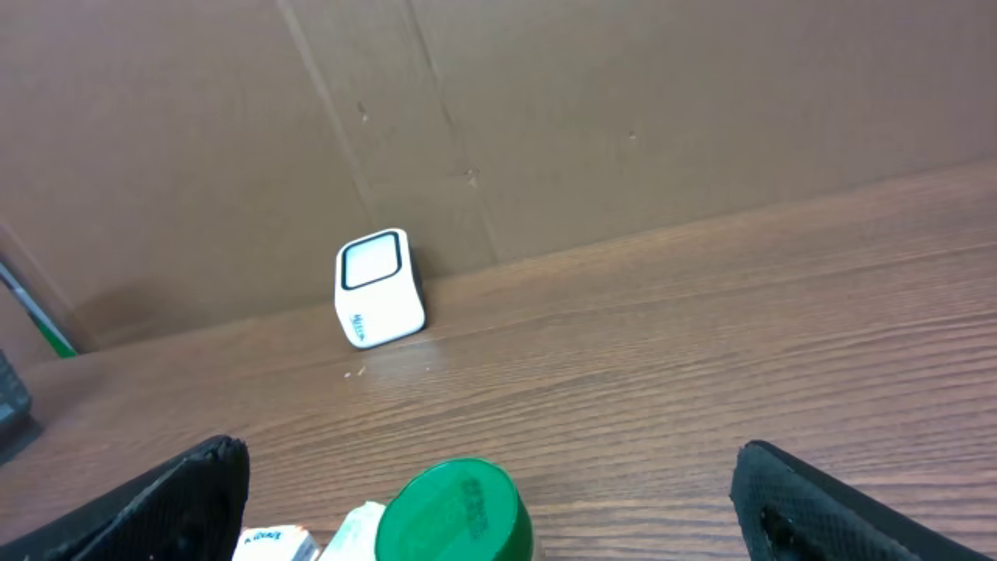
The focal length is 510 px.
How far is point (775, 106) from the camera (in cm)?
52.2
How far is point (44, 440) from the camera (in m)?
0.611
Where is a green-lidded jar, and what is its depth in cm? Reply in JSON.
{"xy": [455, 519], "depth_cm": 21.8}
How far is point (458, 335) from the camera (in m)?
0.529
